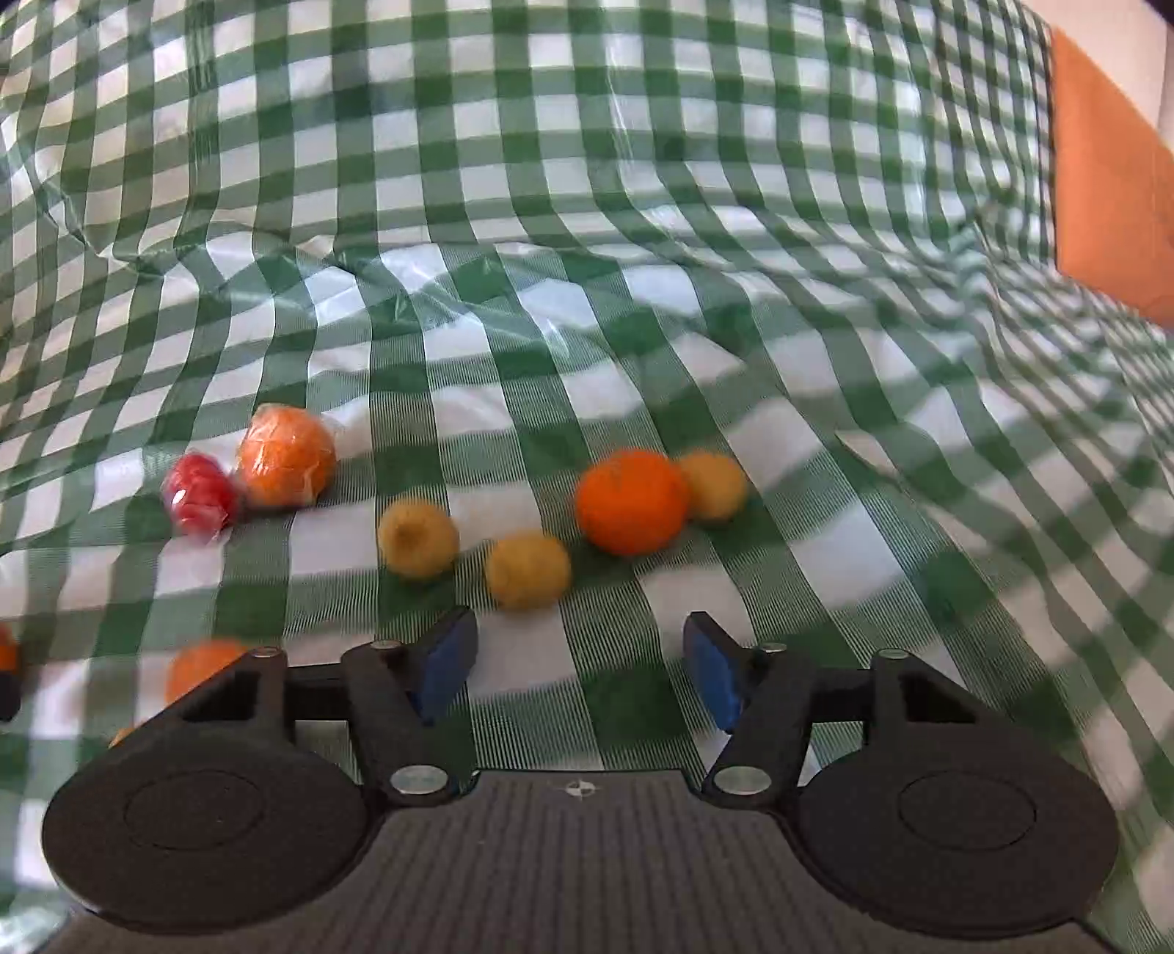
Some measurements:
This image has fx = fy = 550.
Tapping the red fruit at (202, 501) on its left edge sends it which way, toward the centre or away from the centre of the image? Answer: toward the centre
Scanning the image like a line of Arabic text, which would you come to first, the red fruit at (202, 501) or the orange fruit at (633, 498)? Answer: the orange fruit
